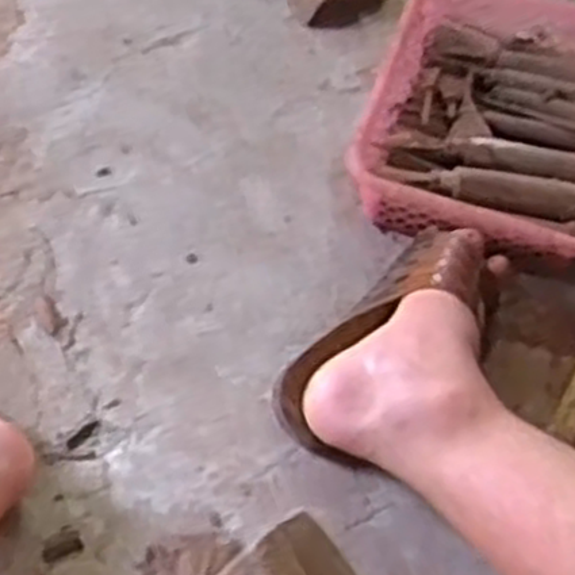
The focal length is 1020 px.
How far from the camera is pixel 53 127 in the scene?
97.7cm

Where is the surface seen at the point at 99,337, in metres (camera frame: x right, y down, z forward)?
(-0.159, 0.042, 0.864)

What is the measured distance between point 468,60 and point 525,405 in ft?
1.191

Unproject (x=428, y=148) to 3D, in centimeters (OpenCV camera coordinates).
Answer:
(12.7, -12.7, 93.3)

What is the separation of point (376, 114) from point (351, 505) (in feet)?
1.097

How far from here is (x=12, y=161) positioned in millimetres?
975

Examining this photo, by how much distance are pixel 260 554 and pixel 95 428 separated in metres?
0.435

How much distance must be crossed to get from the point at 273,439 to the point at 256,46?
0.457 meters

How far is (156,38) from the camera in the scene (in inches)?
41.85

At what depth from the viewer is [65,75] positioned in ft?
3.355

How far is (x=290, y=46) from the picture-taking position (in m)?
1.082

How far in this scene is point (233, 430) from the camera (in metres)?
0.814

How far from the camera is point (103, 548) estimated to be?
0.771 m

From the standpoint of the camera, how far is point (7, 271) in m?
0.893

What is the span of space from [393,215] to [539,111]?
0.641 feet

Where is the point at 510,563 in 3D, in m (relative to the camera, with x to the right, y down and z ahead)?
(0.137, 0.169, 0.695)

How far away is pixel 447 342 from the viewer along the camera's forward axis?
75.2 centimetres
